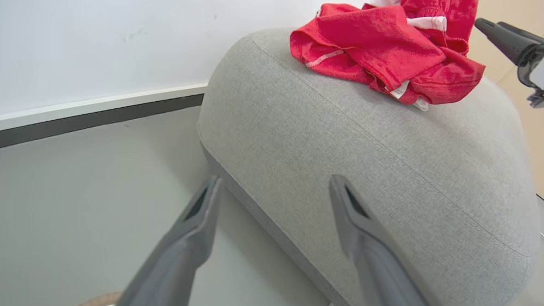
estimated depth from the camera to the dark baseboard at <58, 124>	52.1 cm.
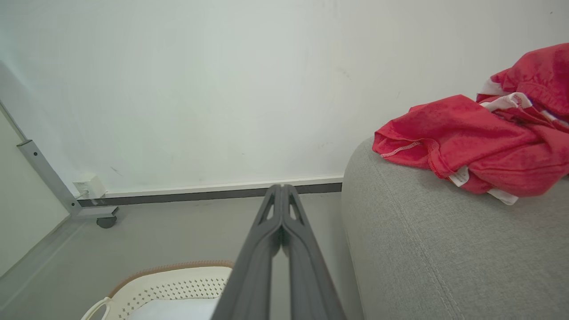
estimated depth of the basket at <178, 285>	49.1 cm.
